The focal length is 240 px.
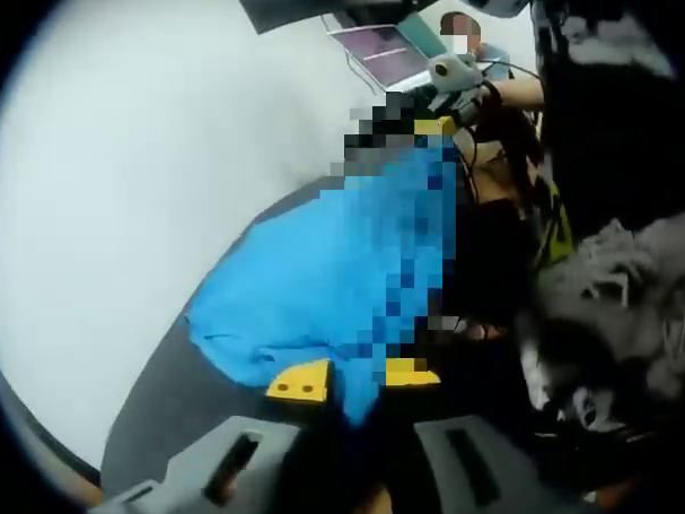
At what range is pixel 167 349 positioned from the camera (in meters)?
0.412

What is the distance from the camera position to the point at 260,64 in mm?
894

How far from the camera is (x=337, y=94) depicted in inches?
53.76

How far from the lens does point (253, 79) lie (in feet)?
2.852

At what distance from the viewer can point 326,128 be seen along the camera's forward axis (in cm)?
124.4

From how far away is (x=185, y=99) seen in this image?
2.054 feet

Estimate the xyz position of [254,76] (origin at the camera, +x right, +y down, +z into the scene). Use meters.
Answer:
(-0.446, -0.889, 0.872)

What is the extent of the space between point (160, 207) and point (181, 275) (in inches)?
8.91

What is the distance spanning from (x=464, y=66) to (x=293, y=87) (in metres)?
1.159

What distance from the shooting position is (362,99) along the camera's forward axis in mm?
1604

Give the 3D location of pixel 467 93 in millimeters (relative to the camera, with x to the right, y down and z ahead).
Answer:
(184, -244, 257)

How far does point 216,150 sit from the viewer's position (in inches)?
29.42

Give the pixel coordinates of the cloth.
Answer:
(312, 287)

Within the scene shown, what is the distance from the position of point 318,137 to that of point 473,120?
3.544 feet

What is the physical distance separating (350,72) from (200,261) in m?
1.812

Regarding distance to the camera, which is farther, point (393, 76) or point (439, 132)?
point (393, 76)

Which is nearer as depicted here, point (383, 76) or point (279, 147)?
point (383, 76)

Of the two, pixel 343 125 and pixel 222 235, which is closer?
pixel 222 235
